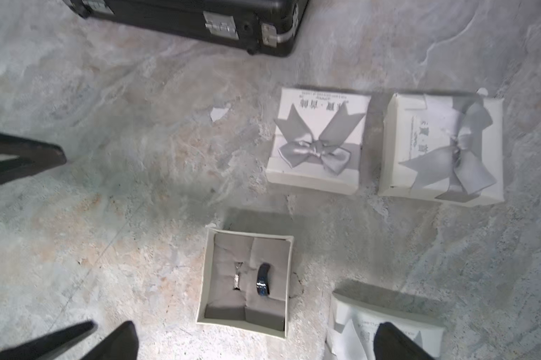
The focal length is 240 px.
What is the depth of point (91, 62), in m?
0.307
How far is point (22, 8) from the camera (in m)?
0.354
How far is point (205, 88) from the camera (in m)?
0.268
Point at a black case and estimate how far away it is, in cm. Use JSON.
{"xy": [252, 21], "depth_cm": 21.7}
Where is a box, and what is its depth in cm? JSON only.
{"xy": [243, 310], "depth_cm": 21.5}
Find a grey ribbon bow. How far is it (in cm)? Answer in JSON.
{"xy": [325, 147], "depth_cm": 19.2}
